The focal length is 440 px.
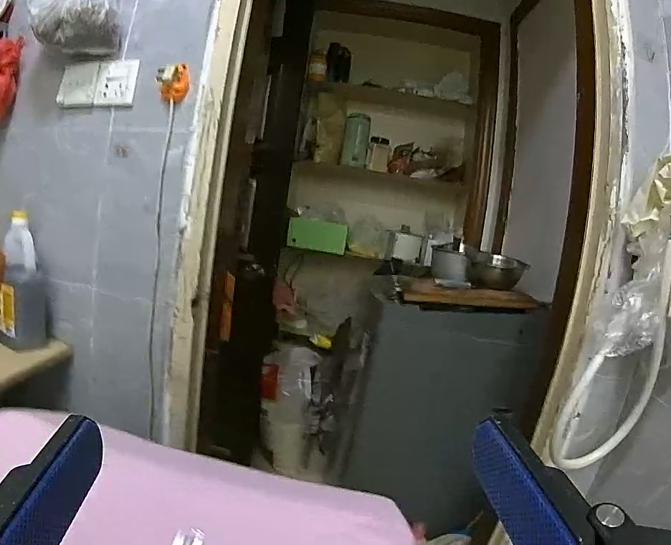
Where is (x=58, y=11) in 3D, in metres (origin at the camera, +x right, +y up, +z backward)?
(-0.472, 0.481, -0.566)

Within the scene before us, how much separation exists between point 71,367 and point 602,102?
1149 mm

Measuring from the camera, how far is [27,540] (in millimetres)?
56

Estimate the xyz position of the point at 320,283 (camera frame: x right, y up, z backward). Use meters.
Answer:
(-0.067, -0.050, -2.034)

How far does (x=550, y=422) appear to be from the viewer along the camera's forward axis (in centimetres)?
72.9

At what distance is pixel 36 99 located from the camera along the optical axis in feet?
2.242

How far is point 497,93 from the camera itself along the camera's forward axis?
1.784m

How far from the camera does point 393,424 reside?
1107 millimetres

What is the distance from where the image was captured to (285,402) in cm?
163.9

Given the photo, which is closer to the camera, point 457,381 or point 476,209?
point 457,381

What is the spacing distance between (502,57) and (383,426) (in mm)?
1670

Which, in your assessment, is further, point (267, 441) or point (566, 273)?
point (267, 441)

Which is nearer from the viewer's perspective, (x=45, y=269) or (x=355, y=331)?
(x=45, y=269)

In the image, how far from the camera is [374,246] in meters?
1.962

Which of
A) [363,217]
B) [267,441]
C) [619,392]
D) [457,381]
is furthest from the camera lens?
[363,217]

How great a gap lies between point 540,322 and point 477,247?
813mm

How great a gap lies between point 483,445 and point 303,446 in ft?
5.650

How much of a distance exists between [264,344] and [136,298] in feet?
2.997

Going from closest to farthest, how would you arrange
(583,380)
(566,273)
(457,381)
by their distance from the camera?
(583,380), (566,273), (457,381)

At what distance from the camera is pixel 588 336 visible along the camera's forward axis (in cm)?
69.1

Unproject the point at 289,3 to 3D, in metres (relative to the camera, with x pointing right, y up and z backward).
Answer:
(-0.144, 1.019, -1.432)

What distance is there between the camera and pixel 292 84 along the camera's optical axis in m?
1.492

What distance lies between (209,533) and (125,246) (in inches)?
20.83
